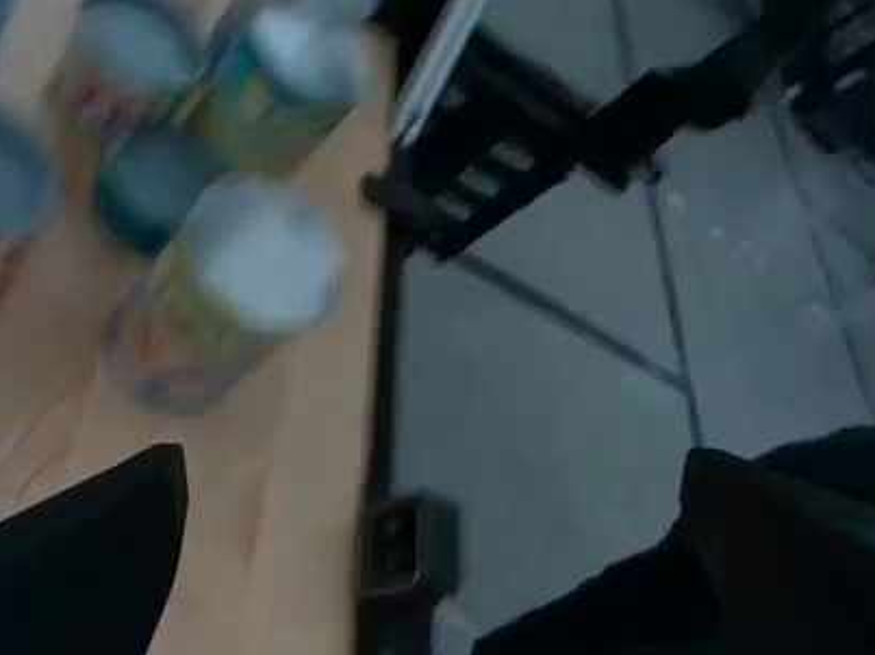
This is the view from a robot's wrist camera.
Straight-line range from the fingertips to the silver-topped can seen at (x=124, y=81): 29.4cm.
